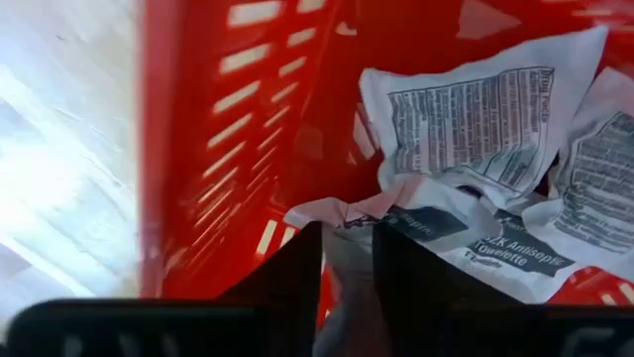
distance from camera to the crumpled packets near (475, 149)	9 cm
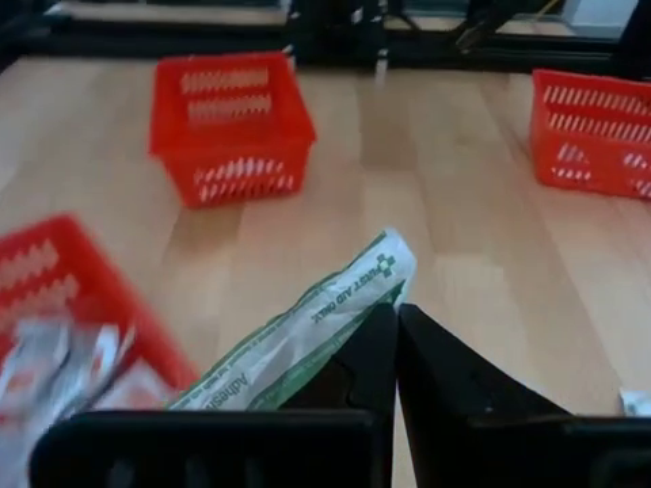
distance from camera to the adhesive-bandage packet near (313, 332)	11 cm
